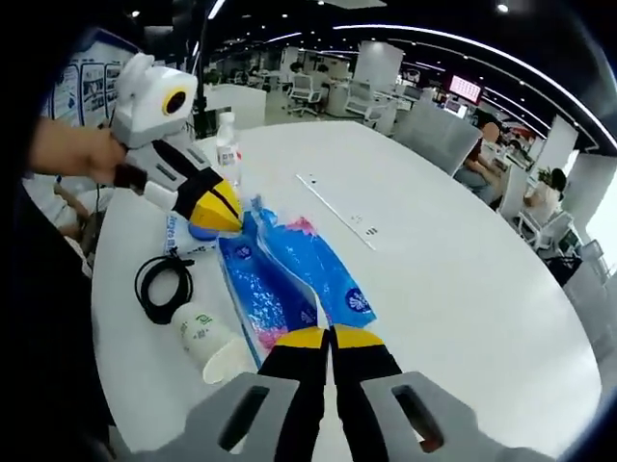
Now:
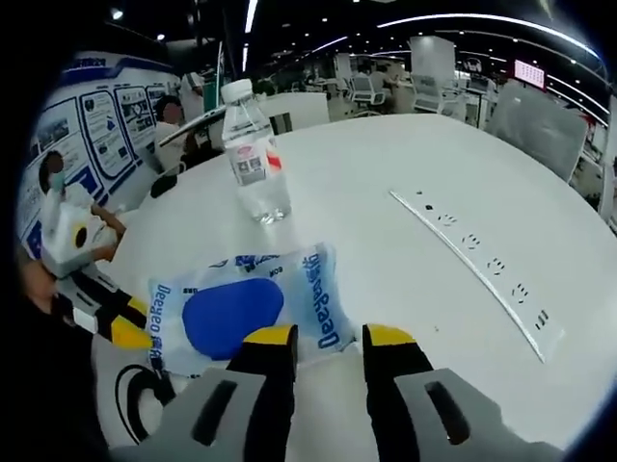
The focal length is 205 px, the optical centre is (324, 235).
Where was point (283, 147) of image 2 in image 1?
[227, 143]
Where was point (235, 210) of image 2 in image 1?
hidden
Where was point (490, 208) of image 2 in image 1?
[365, 185]
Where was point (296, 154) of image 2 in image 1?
[236, 149]
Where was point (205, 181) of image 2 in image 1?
hidden
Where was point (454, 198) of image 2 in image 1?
[338, 179]
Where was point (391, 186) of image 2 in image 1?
[296, 171]
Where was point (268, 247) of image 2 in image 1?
hidden
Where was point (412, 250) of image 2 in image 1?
[299, 203]
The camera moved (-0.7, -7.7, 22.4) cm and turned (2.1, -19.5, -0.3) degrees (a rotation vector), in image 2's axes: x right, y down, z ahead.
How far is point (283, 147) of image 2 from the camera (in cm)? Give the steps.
In image 1: (227, 143)
Lens distortion: too large to triangulate
Estimated depth ≈ 56.4 cm
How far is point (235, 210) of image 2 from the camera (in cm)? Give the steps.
In image 1: hidden, so can't triangulate
Estimated depth ≈ 34.2 cm
